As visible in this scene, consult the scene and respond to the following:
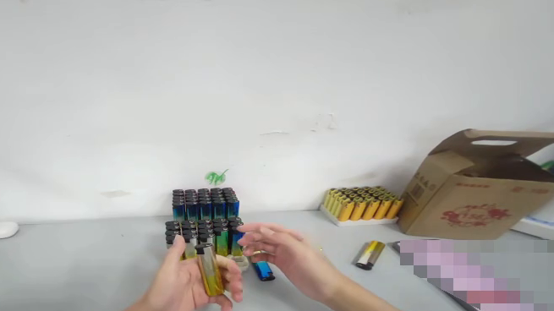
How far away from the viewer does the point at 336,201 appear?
1.762ft

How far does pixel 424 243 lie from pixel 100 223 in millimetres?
639

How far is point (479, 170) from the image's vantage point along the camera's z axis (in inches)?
21.70

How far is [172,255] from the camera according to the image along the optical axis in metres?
0.232

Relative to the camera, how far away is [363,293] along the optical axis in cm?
26.5

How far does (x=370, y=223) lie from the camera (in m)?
0.553

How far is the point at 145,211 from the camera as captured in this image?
47.7 cm

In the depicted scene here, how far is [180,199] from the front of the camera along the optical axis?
0.435 meters

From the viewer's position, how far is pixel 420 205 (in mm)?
517

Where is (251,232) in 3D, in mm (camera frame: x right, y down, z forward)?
(-27, 122, 321)

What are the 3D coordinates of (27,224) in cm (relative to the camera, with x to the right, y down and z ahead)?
(-48.6, 16.4, 40.4)

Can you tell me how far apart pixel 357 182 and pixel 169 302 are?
0.471 m

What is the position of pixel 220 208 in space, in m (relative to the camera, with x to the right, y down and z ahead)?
(-0.092, 0.116, 0.445)

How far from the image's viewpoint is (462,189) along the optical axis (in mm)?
479
